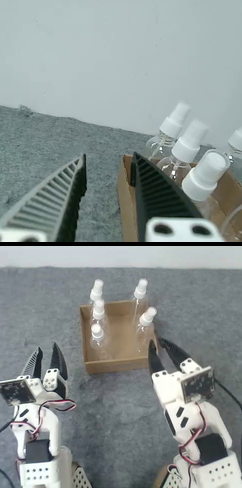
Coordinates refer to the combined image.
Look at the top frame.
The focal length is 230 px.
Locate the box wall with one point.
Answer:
[124, 202]

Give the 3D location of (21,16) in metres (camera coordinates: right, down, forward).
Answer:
(-0.165, -0.173, 0.371)

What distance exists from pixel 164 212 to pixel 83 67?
36.5 centimetres

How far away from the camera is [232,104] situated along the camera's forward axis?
46.0 cm

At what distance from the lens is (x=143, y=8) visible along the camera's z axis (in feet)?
1.198

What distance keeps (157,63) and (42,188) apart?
14.22 inches

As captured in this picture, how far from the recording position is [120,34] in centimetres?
38.5

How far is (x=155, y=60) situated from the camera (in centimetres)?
41.2

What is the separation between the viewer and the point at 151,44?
15.57 inches

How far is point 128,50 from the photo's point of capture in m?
0.401

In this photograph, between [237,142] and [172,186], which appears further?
[237,142]

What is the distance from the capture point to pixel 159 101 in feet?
1.499

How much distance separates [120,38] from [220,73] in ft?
0.624

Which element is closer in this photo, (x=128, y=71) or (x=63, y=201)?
(x=63, y=201)

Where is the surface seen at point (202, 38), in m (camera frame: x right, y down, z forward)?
(0.135, -0.138, 0.390)

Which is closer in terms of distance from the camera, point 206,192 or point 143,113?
point 206,192

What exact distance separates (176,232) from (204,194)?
0.381ft

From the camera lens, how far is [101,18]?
1.219 feet
